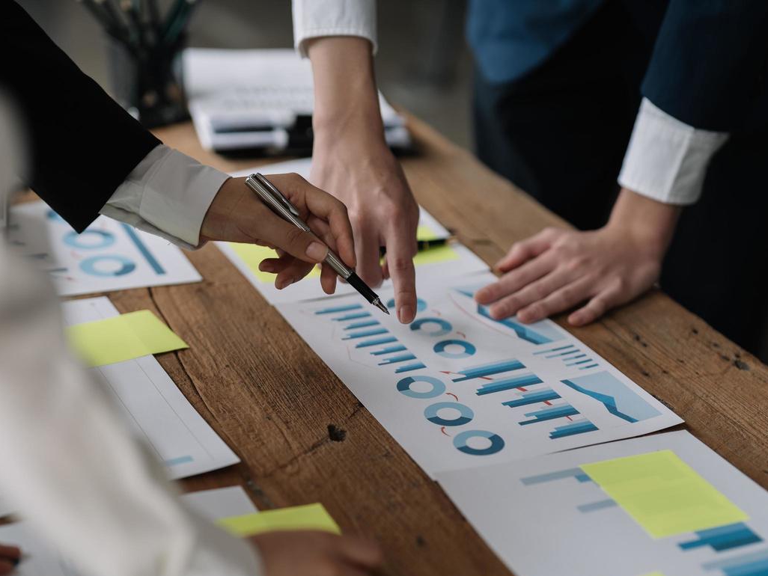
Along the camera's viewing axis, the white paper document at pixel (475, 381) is 38.8 inches out.
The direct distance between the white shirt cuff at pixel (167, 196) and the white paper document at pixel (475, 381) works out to 9.9 inches.
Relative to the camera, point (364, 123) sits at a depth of 44.5 inches.
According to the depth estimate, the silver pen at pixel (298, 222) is 40.1 inches from the camera.
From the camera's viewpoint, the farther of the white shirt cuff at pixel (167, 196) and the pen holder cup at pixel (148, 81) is the pen holder cup.
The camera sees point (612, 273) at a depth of 43.4 inches.
